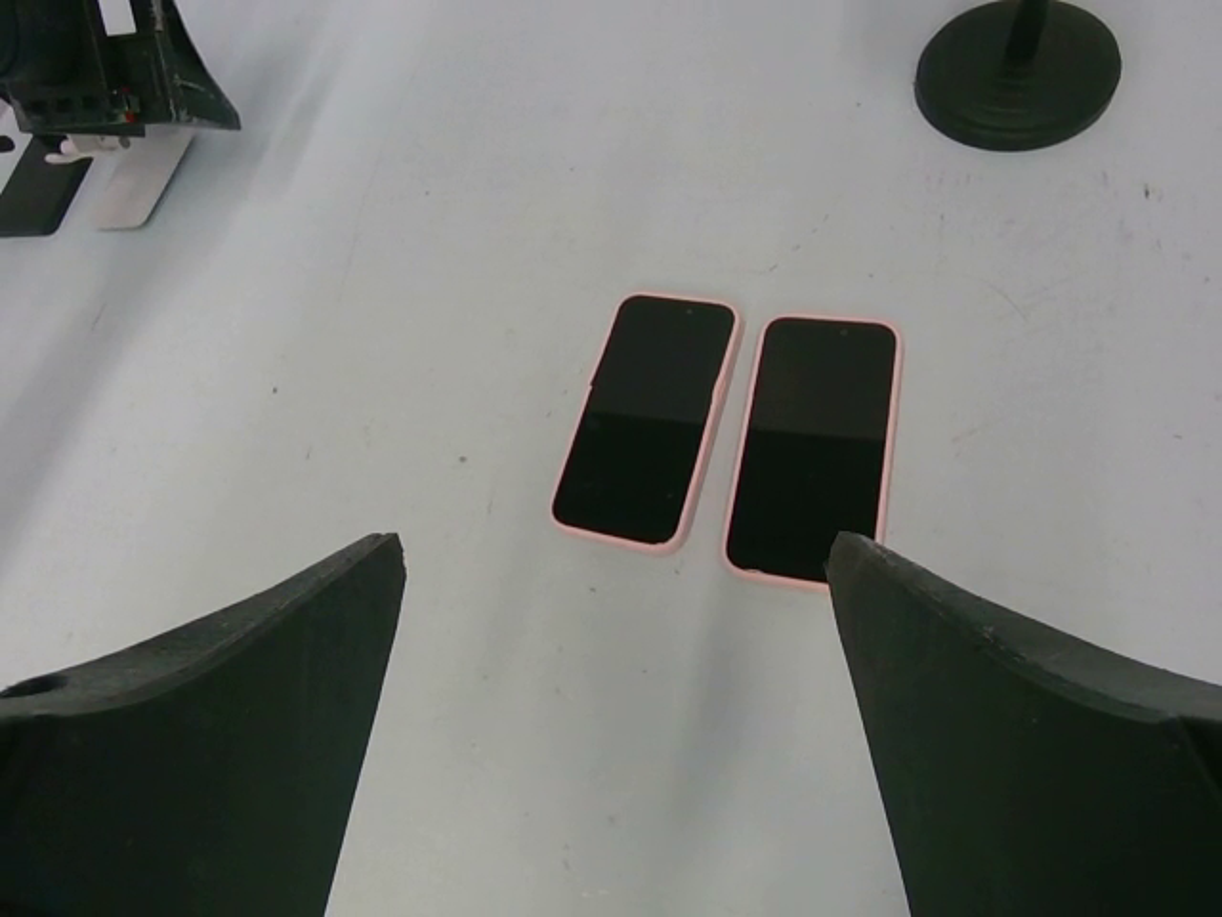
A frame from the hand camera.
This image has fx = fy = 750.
Camera-frame coordinates of the phone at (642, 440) (x right, y down, z forward), in cm?
=> [1.2, -1.3, 40.3]
